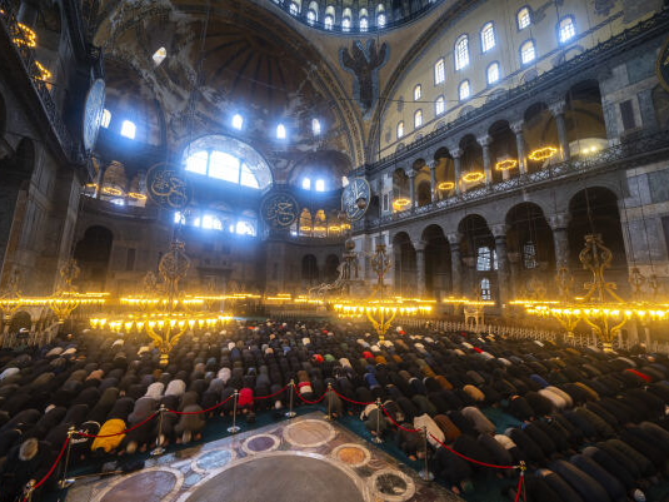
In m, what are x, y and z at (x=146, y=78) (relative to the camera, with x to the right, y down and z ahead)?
(-12.15, -11.23, 18.19)

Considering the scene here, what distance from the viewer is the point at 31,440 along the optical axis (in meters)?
2.96

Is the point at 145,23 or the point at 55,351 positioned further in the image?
the point at 145,23

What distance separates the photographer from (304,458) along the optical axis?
3.66 meters

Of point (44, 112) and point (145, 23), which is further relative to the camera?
point (145, 23)

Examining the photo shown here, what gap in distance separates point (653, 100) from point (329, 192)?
2144 centimetres

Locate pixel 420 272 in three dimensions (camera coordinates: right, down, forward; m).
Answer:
(5.62, 1.37, 17.57)

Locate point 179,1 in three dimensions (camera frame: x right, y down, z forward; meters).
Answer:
(-9.64, -15.56, 17.41)

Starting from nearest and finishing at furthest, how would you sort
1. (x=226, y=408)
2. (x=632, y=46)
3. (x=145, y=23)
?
(x=226, y=408) → (x=632, y=46) → (x=145, y=23)

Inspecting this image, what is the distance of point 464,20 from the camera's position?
17529 mm

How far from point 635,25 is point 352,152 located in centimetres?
1727

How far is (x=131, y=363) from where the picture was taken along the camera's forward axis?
638cm

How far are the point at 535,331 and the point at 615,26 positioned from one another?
13.4 meters

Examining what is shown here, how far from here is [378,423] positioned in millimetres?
4117

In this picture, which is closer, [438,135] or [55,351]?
[55,351]

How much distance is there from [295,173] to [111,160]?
13839 millimetres

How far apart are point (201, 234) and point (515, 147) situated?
2297 cm

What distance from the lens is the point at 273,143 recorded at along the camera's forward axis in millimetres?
25631

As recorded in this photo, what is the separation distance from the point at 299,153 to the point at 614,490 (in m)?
26.9

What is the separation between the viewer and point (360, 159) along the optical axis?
2346cm

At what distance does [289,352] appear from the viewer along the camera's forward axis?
24.7ft

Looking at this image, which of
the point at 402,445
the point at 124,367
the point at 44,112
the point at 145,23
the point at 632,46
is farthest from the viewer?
the point at 145,23

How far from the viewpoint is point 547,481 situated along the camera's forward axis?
274 centimetres
